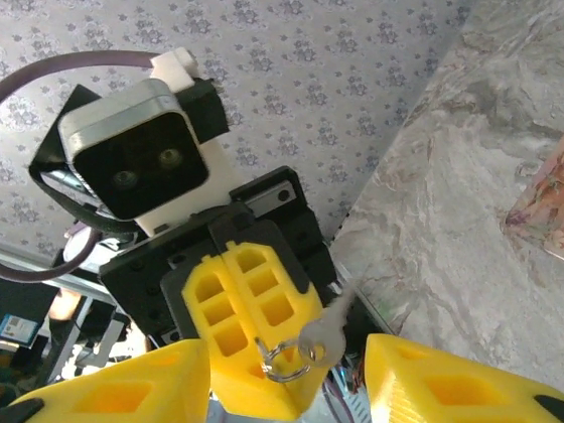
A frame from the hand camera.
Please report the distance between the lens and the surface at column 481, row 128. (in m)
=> Looks like 0.566 metres.
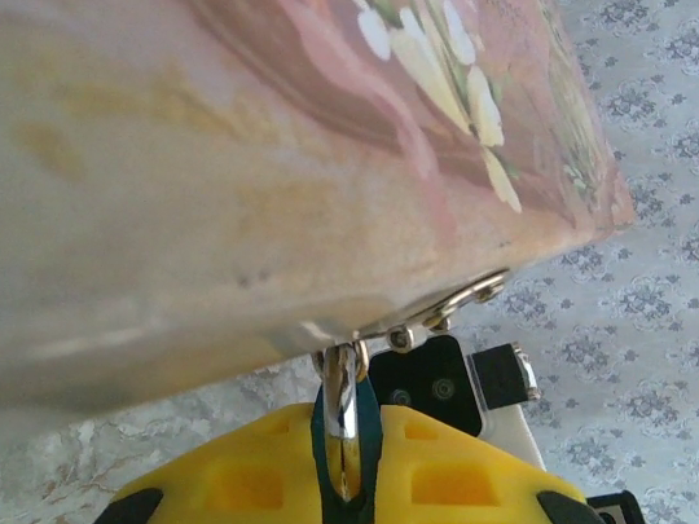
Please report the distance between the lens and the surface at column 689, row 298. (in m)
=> Looks like 2.078 metres.
